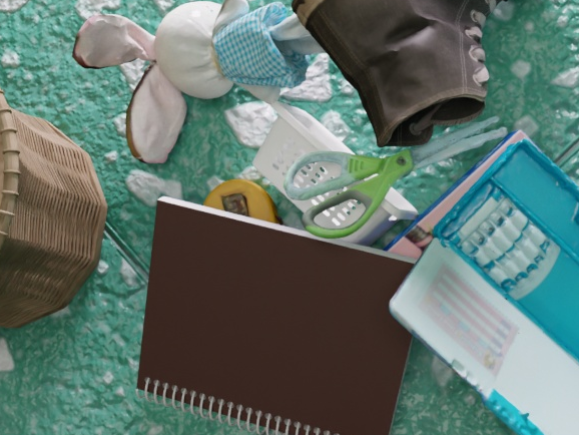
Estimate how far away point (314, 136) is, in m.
0.68
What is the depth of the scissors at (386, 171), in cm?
65.5
